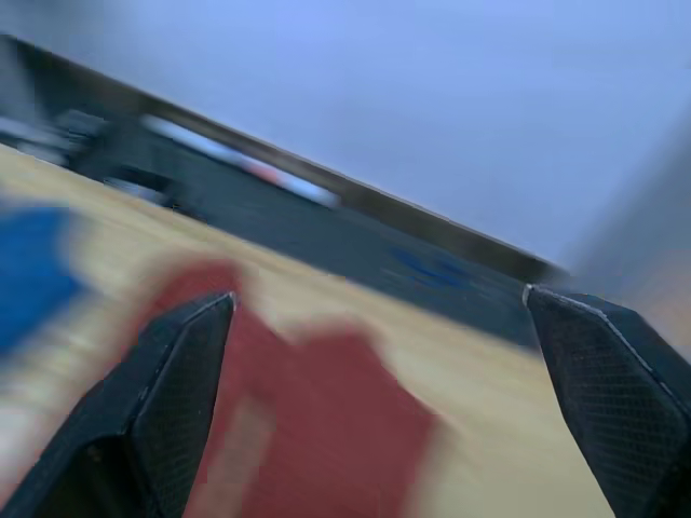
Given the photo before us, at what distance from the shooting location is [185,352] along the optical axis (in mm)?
74

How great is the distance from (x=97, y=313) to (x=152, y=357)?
23.9cm

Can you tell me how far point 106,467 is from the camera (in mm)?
57

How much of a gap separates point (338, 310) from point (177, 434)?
224mm

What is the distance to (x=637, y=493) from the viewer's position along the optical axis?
2.56 inches

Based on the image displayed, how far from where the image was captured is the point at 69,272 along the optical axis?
28.3 centimetres

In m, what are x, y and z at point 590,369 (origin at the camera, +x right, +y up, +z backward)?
(0.045, -0.021, -0.077)

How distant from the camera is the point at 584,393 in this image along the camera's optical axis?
0.261 feet

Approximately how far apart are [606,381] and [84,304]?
29.3 cm

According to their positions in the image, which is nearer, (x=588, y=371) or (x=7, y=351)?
(x=588, y=371)

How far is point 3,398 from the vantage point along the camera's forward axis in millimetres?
233

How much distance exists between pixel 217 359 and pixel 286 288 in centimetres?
20.7

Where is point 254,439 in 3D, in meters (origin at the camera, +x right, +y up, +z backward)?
(-0.051, -0.100, -0.232)

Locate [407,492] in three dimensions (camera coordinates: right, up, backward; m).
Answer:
(0.031, -0.121, -0.218)

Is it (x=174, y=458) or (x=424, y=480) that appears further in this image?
(x=424, y=480)

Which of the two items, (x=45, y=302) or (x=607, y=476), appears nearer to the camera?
(x=607, y=476)

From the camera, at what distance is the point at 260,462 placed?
0.226 m

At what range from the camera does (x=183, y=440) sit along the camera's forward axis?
0.237 feet

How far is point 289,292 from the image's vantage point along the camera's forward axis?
0.981 feet

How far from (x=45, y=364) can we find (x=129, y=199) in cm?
13.8
